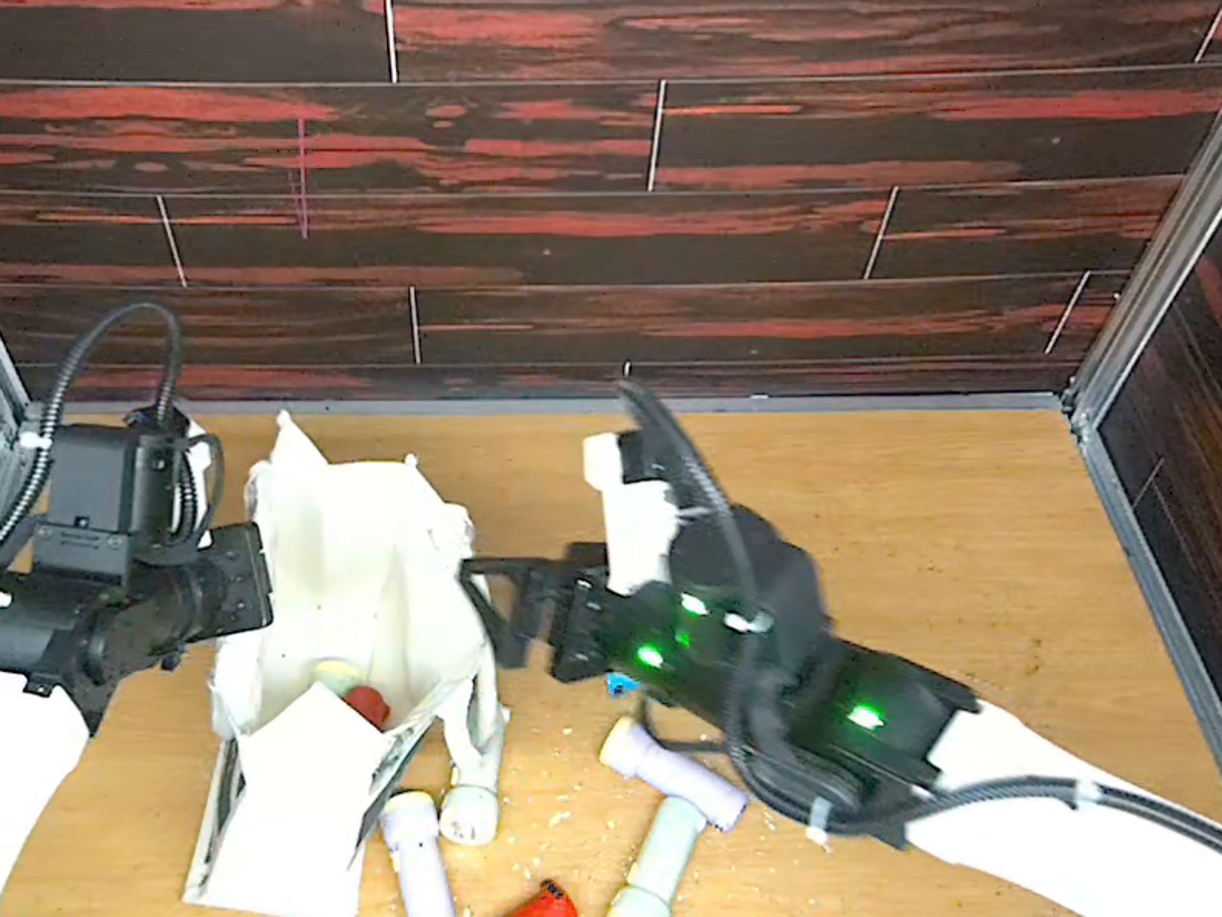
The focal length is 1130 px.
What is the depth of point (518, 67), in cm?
93.4
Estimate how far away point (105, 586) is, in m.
0.57
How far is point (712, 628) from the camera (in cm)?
53.0
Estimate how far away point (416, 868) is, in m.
0.87
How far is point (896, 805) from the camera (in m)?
0.51
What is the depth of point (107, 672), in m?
0.52
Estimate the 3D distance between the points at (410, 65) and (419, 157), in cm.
8.5
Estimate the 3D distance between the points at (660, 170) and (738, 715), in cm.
61.2
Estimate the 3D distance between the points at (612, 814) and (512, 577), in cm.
37.7
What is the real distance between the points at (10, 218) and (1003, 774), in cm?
97.0
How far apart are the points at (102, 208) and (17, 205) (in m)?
0.08
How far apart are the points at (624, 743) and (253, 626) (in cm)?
37.0
